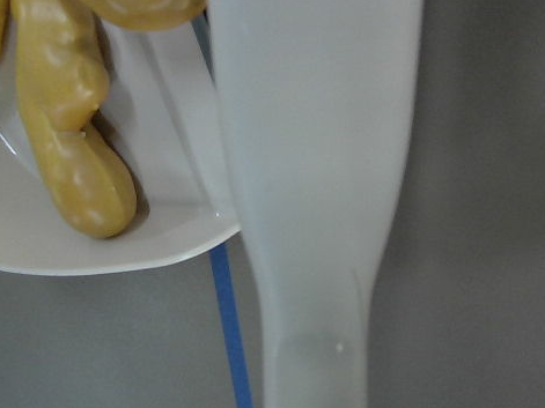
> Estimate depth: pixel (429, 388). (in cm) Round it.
About 21 centimeters.
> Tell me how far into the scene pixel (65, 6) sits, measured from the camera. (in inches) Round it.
About 7 inches.
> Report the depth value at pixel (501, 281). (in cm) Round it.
About 18 centimeters.
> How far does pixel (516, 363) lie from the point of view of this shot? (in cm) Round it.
About 19 centimeters.
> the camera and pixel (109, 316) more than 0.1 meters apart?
Yep.
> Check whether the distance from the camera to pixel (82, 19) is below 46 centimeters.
Yep.
